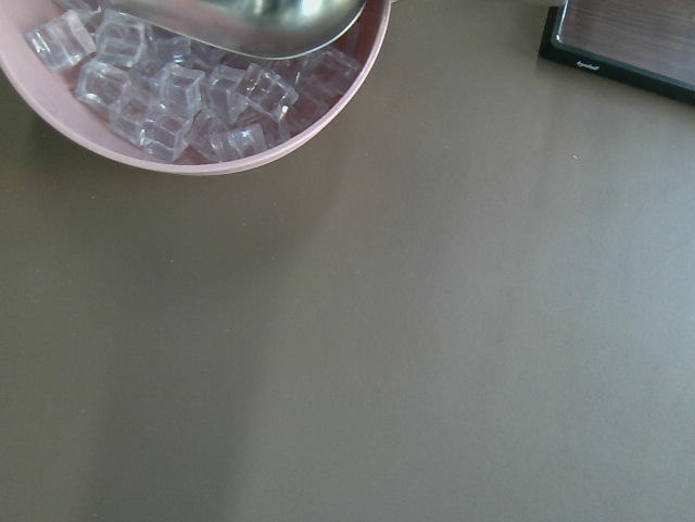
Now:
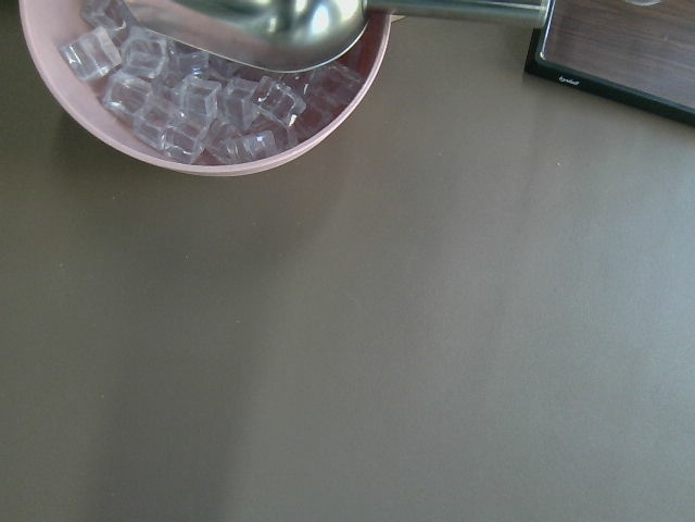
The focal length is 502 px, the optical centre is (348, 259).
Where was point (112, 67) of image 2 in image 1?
[85, 56]
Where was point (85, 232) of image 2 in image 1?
[62, 234]
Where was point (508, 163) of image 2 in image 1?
[521, 156]
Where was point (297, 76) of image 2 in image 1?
[288, 63]
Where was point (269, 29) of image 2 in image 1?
[255, 11]
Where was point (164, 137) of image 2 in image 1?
[144, 132]
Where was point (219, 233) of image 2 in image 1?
[207, 234]
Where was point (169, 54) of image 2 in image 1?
[148, 40]
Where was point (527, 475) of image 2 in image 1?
[538, 492]
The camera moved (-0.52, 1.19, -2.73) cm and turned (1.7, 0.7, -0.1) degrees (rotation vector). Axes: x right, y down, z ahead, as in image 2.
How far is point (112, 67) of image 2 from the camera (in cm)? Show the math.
Match in image 1: (85, 56)
Lens distortion: small
With the camera's turn undone = (85, 56) rotated by (-1.7, -0.7, 0.1) degrees = (81, 71)
Parallax in x = 81 - 112 = -31 px
Pixels from centre = 81 - 348 = -267 px
Depth = (focal length × move right - pixels from centre × move ahead) / parallax = (502 × (-0.52) - (-267) × (-2.73)) / (-31) = (-261.04 - 728.91) / (-31) = -989.95 / (-31) = 31.9 cm
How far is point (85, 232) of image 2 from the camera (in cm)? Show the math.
Match in image 1: (62, 234)
Lens distortion: small
With the camera's turn undone = (62, 234) rotated by (-1.7, -0.7, 0.1) degrees = (54, 248)
Parallax in x = 54 - 85 = -31 px
Pixels from centre = 54 - 348 = -294 px
Depth = (focal length × move right - pixels from centre × move ahead) / parallax = (502 × (-0.52) - (-294) × (-2.73)) / (-31) = (-261.04 - 802.62) / (-31) = -1063.66 / (-31) = 34.3 cm
